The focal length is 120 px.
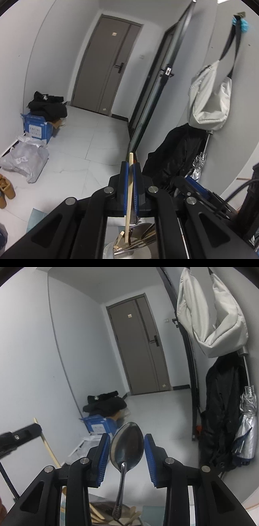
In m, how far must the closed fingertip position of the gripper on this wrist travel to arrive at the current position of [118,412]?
1.27

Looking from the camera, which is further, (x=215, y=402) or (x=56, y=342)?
(x=56, y=342)

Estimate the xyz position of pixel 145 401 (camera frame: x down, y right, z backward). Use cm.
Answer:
(8.5, 27.7, -206.4)

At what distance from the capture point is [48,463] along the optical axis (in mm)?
767

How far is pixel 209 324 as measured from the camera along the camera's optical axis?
0.754 feet

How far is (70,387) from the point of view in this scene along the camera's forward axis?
119.4 centimetres

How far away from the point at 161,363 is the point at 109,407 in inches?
56.00

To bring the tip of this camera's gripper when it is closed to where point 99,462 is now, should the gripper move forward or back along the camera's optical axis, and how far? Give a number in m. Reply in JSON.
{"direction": "back", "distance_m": 0.052}

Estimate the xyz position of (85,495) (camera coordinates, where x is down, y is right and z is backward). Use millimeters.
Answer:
(54, -24, -49)

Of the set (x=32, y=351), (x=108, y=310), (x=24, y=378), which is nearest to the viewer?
(x=24, y=378)

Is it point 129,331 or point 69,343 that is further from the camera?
point 129,331

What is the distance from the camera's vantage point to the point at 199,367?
1.06 meters

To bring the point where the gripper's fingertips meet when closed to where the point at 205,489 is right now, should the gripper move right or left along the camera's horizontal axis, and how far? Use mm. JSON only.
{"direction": "right", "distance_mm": 44}

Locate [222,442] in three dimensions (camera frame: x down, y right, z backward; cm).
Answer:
(13.3, 28.3, -27.4)

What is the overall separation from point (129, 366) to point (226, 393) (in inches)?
88.61

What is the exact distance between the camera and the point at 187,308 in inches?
9.82

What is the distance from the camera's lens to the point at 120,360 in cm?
237.2

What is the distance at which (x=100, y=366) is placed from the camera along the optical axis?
182.0cm

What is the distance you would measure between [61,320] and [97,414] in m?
1.20

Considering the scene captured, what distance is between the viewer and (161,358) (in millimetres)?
2129

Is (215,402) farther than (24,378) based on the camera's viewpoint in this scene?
No

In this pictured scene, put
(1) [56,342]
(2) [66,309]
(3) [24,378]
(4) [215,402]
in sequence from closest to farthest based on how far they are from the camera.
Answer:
(4) [215,402]
(3) [24,378]
(1) [56,342]
(2) [66,309]

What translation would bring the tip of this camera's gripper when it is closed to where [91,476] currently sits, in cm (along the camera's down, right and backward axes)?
(0.5, -2.4, 6.3)

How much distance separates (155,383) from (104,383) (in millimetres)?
1028

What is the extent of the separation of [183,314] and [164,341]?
195.2cm

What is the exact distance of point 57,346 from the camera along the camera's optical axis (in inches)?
41.57

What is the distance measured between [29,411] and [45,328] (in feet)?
2.74
